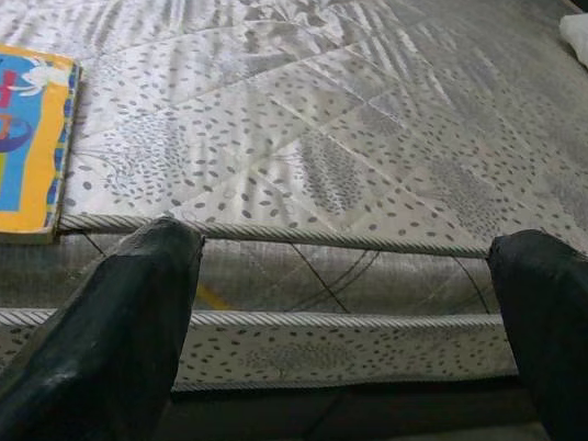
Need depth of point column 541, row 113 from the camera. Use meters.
Close to 0.629 meters.
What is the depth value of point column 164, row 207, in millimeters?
Estimated at 321 millimeters.
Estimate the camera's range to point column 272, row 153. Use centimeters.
39.4 centimeters from the camera.
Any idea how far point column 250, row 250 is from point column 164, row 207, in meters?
approx 0.069 meters
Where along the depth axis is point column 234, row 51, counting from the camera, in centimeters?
Estimated at 49.9 centimeters.
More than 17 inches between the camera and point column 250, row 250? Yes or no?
No
